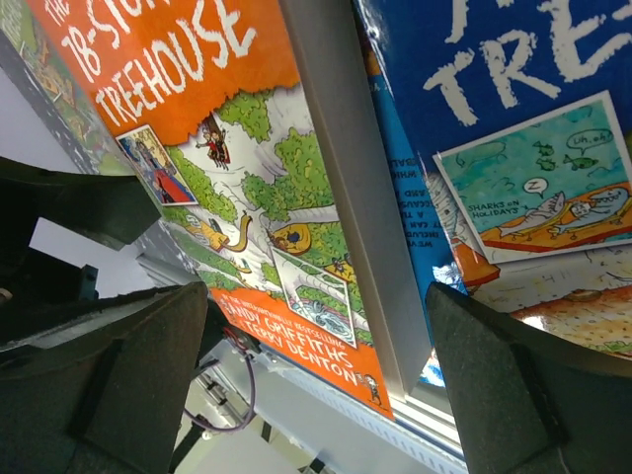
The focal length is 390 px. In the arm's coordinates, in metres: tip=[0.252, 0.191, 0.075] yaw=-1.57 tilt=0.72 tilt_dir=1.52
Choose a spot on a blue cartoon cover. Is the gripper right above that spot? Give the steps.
Blue cartoon cover: at (510, 91)
Spot straight below the gripper: (315, 291)
Gap right in the image ≈ 0.037 m
Gap up in the image ≈ 0.084 m
Image right, in the arm's axes = (cos(yaw), sin(yaw)) = (cos(-1.57), sin(-1.57)) = (0.001, -1.000)
Image up, in the arm's axes = (-sin(yaw), cos(yaw)) = (1.000, 0.001)
Move = gap right × image right + gap up × image up = 0.037 × (0.001, -1.000) + 0.084 × (1.000, 0.001) = (0.084, -0.037) m
Goal = tip + move = (0.252, 0.191) + (0.084, -0.037) = (0.336, 0.154) m
Distance to move = √(0.084² + (-0.037)²) = 0.092 m
Lined up (within 0.02 m)? 0.092 ≥ 0.02, so no
